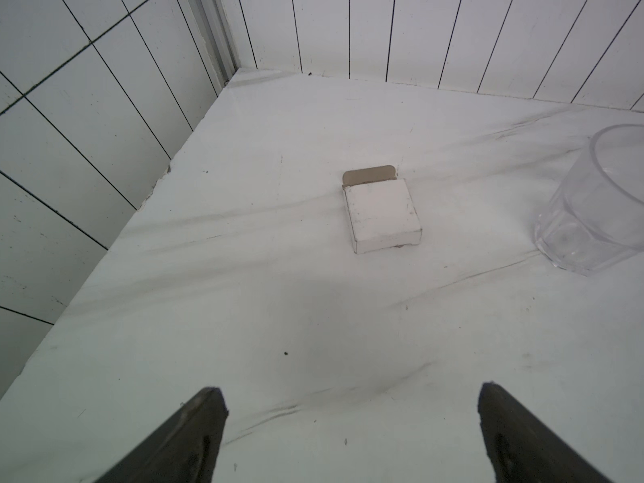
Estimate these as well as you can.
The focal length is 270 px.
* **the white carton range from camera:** 23.5cm
